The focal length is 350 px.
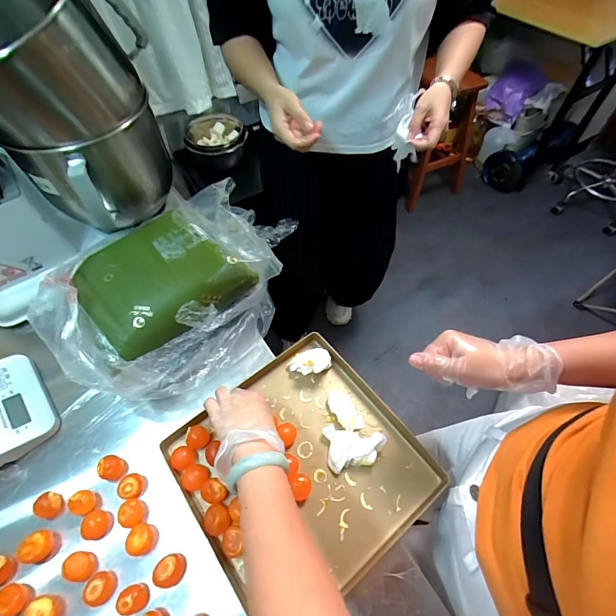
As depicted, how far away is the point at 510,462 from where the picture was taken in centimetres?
34.6

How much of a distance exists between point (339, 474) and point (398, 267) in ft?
4.79

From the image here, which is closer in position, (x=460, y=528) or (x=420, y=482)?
(x=460, y=528)

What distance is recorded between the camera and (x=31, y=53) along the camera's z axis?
0.44m

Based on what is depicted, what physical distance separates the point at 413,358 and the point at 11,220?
634 millimetres

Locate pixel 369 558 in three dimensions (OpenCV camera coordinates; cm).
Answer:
(7.5, 30.7, 42.3)

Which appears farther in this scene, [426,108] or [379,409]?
[426,108]

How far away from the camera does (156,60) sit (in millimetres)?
1457

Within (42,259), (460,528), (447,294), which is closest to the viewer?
(460,528)

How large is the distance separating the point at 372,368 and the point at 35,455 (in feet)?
3.75

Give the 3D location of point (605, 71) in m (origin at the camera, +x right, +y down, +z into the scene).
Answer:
(1.534, -1.217, 1.779)

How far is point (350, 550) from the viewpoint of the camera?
0.43 meters

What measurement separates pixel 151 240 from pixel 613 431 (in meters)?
0.56

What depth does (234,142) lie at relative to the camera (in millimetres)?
1626

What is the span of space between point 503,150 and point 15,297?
8.290ft

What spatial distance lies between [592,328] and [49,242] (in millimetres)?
2059

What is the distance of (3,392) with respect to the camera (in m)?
0.52

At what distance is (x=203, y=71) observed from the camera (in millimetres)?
1525

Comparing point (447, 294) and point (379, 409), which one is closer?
point (379, 409)

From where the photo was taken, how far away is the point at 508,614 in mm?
304

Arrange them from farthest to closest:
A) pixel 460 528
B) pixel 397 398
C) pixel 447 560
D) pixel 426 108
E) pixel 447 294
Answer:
pixel 447 294 → pixel 397 398 → pixel 426 108 → pixel 447 560 → pixel 460 528

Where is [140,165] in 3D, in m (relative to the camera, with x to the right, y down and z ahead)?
(-0.293, -0.250, 0.605)

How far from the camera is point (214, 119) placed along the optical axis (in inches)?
67.51
